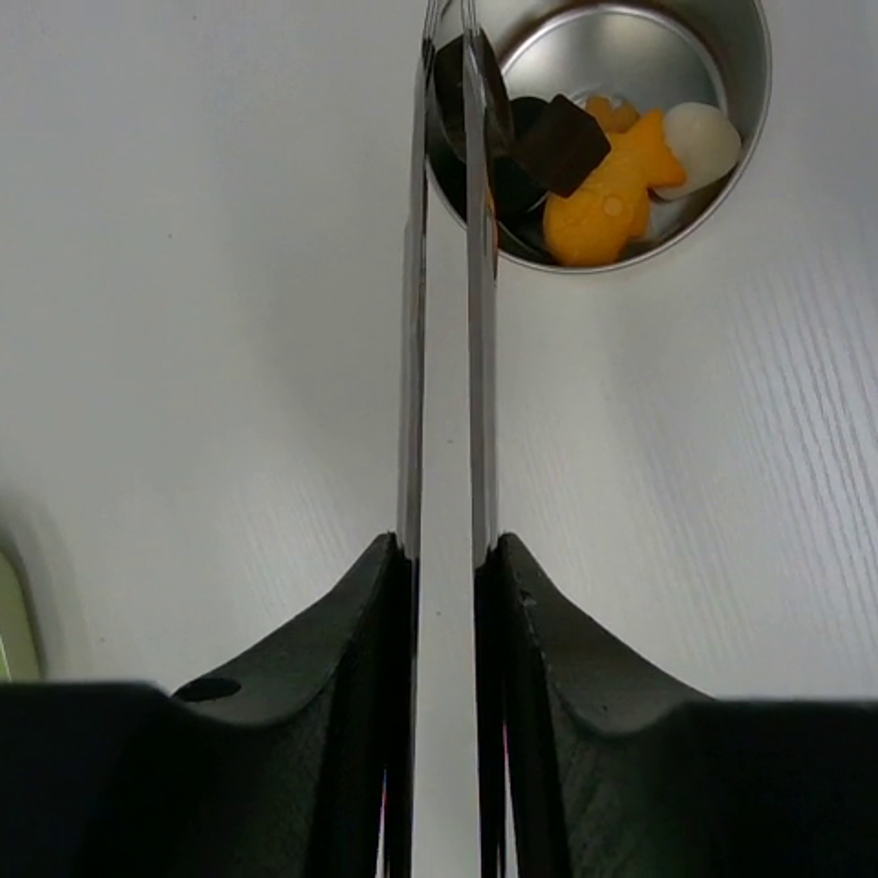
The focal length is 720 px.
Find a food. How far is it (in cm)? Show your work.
Location: (588, 227)
Endpoints: (554, 255), (667, 143)
Apparent size = √((667 - 554)² + (255 - 143)²) = 159 px
Physical size ≈ 5.5 cm
Distance from the camera = focal length × physical size / apparent size = 720 × 5.5 / 159 = 24.9 cm
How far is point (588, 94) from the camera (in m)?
0.286
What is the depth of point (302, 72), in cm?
31.6
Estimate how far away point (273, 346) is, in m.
0.341
